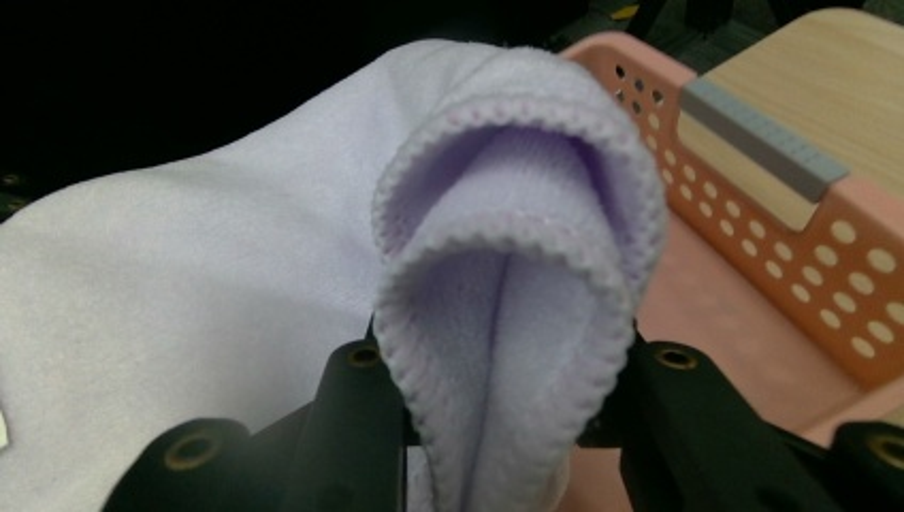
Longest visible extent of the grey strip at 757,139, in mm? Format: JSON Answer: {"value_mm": 76}
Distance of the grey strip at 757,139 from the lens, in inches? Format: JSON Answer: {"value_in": 7.5}
